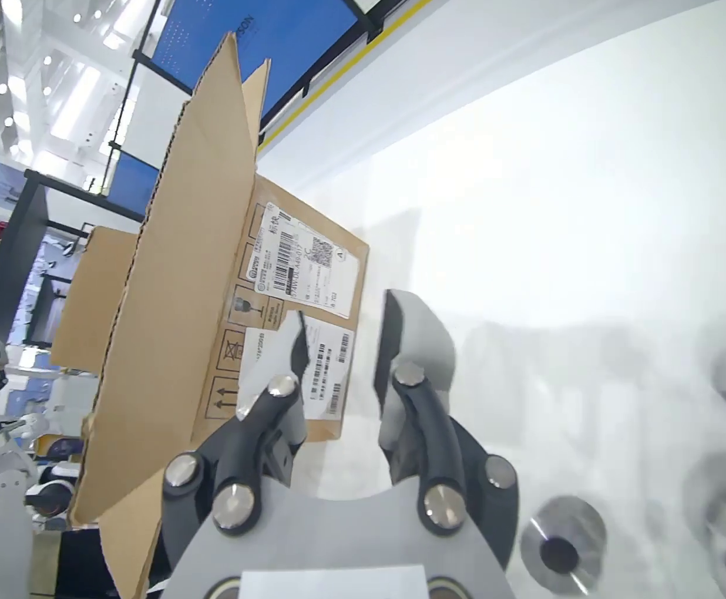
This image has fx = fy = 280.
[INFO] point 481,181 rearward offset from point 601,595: 0.13 m
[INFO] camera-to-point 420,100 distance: 1.37 m
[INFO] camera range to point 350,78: 1.91 m
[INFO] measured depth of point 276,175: 2.31 m
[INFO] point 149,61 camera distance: 2.07 m
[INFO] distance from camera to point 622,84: 0.21 m
